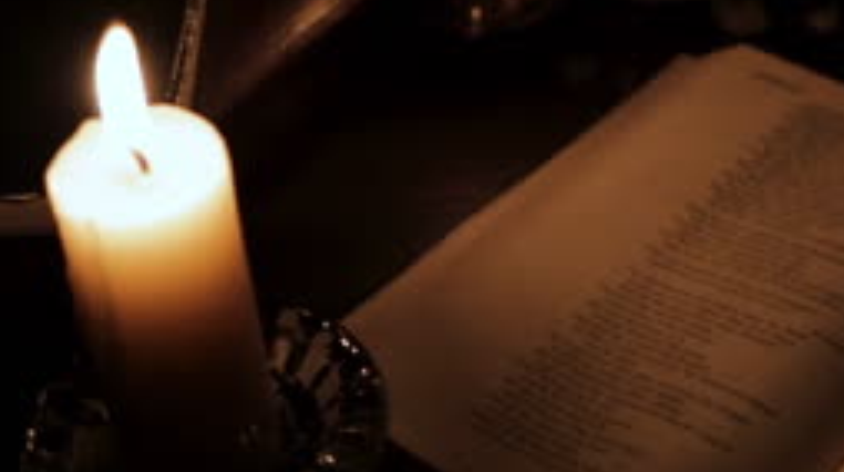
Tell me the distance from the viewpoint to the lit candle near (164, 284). Roughly 564 mm.
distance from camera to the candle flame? Roughly 548 mm.
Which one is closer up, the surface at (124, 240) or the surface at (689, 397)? The surface at (124, 240).
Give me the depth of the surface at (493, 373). Roughly 701 mm.
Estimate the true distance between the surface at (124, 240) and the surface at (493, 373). Roughly 172 mm.
